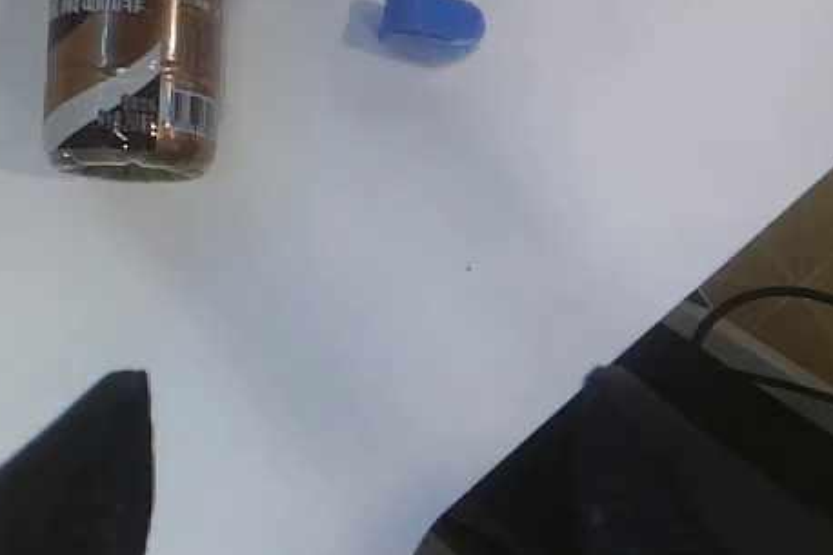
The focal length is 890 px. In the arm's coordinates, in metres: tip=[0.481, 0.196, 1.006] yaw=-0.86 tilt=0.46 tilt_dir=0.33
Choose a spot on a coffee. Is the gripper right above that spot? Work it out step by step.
Coffee: pixel (131, 11)
Going straight down, the gripper lands at: (249, 313)
Error right in the picture ≈ -0.044 m
Error up in the picture ≈ 0.101 m
Picture right, in the arm's axes = (cos(yaw), sin(yaw)) = (cos(-0.86), sin(-0.86)) = (0.652, -0.758)
Picture up, in the arm's axes = (-sin(yaw), cos(yaw)) = (0.758, 0.652)
Move = error right × picture right + error up × picture up = -0.044 × (0.652, -0.758) + 0.101 × (0.758, 0.652) = (0.048, 0.099) m
Goal = tip + move = (0.481, 0.196) + (0.048, 0.099) = (0.529, 0.295) m
Distance to move = √(0.048² + 0.099²) = 0.110 m
Lined up (within 0.02 m)? 0.110 ≥ 0.02, so no
